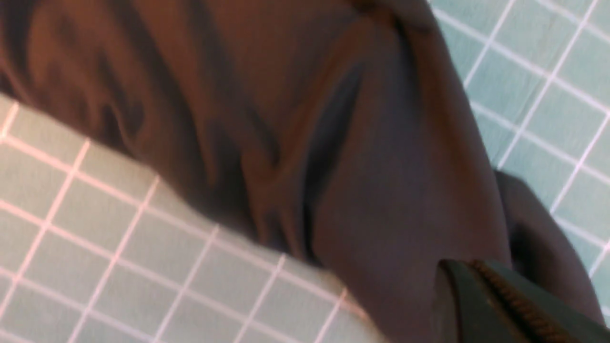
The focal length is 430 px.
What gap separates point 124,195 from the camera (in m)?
0.266

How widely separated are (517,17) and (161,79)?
8.98 inches

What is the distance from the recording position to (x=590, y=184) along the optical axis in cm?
29.8

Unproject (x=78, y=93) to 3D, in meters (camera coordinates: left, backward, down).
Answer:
(0.135, -0.249, -0.049)

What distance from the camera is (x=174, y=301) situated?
27.5 centimetres

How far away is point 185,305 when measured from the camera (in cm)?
27.6

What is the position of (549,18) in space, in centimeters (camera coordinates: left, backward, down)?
(-15.3, -28.1, -10.5)

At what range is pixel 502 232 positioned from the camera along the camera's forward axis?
0.269m

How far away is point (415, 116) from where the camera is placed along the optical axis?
26.8 centimetres

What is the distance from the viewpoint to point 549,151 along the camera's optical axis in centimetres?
29.3

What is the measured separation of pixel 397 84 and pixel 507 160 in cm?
9.4

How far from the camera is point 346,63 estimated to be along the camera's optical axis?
0.840ft

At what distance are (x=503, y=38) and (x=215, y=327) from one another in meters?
0.264

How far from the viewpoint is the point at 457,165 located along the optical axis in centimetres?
26.8

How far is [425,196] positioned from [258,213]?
105mm

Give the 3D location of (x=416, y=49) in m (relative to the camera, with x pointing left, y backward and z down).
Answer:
(-0.062, -0.261, -0.078)

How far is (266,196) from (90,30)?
0.450ft

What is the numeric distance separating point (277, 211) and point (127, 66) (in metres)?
0.120
